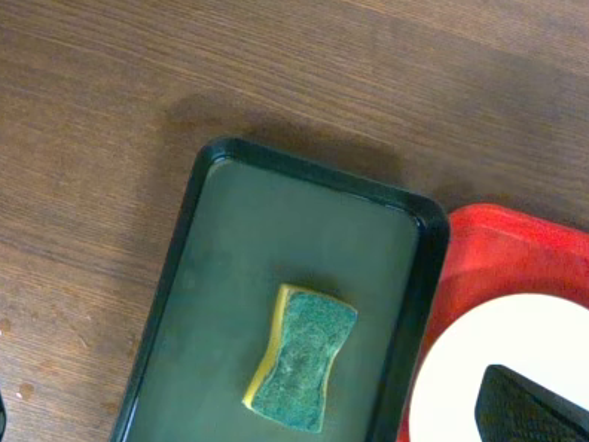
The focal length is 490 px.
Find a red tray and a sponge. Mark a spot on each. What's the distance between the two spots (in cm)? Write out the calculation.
Red tray: at (515, 253), depth ≈ 38.3 cm
Sponge: at (313, 320), depth ≈ 34.4 cm
Gap across the image ≈ 17.4 cm
Depth gap = 38.3 − 34.4 = 3.9 cm
Total distance = √(gap across the image² + depth gap²) = √(17.4² + 3.9²) = 17.8 cm
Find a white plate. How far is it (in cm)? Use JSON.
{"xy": [534, 334], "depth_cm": 37.4}
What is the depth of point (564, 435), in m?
0.07
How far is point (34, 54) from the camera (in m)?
0.38
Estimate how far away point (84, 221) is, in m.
0.37
